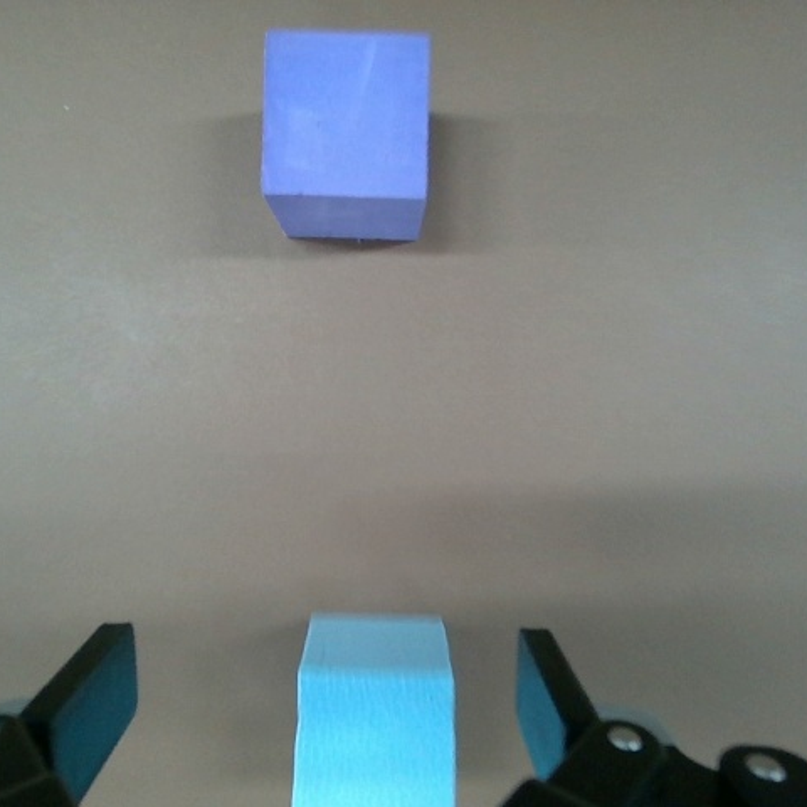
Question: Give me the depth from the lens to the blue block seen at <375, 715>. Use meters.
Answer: Looks like 0.214 m.

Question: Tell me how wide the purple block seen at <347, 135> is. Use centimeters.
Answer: I'd put it at 6.0 cm.

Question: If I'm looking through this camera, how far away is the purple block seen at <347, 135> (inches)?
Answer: It's 9.2 in away.

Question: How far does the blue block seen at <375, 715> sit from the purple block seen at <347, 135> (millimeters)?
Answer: ~202 mm

